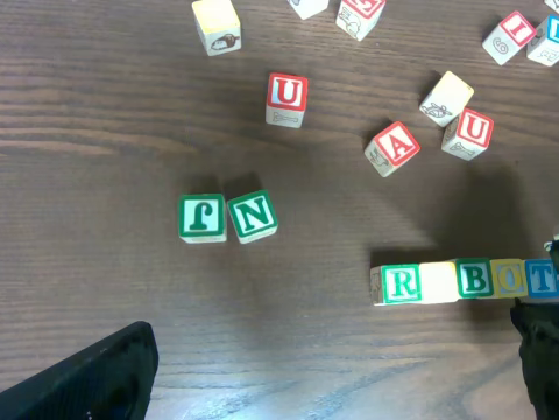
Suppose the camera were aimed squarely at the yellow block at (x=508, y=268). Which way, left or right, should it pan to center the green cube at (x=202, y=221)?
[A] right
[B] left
[B] left
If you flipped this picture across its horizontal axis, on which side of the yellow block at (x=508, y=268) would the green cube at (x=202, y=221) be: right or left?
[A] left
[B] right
[A] left
